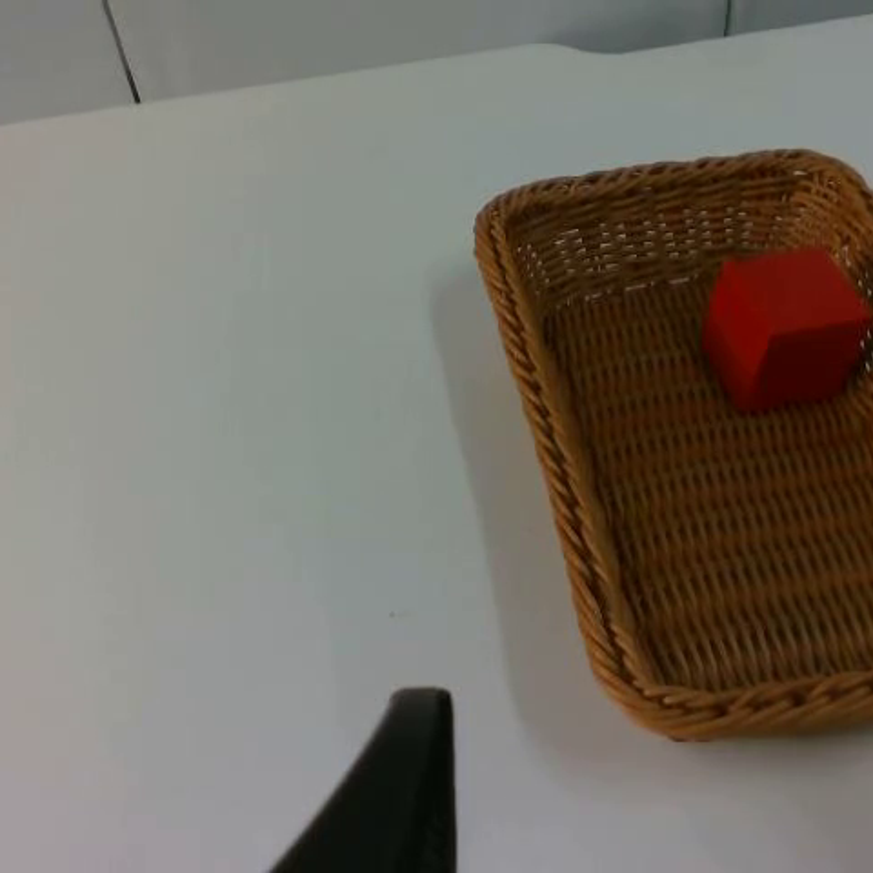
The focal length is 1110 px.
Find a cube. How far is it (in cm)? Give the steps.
Position in the image: (784, 328)
Endpoints: (704, 343), (871, 312)
Size in pixels = √((871 − 704)² + (343 − 312)²) = 170 px
Real size ≈ 7.5 cm
Distance from the camera = focal length × real size ÷ size in pixels = 1110 × 7.5 ÷ 170 = 49.0 cm
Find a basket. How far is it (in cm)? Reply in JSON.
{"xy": [535, 382], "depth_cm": 45.7}
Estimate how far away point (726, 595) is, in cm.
44.5
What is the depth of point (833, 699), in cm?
36.3
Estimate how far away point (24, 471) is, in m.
0.523
